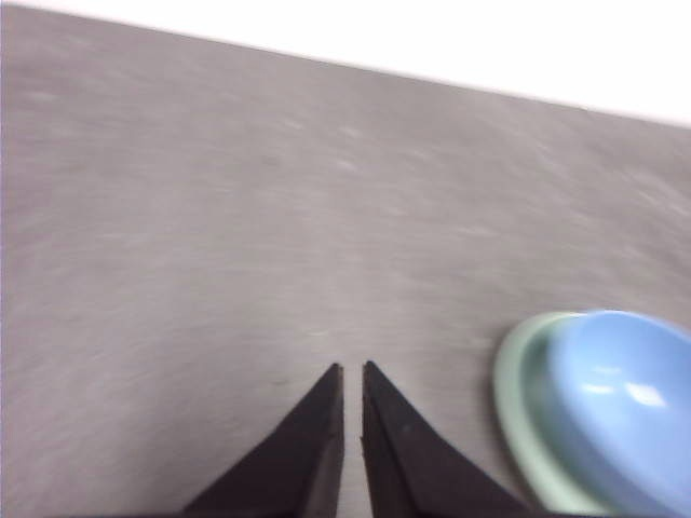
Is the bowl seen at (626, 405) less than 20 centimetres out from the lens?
no
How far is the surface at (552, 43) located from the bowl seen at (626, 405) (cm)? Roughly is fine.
58
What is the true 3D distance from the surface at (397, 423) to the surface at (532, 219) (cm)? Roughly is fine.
45
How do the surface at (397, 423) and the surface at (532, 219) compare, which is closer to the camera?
surface at (397, 423)
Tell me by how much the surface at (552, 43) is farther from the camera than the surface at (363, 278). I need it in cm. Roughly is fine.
35
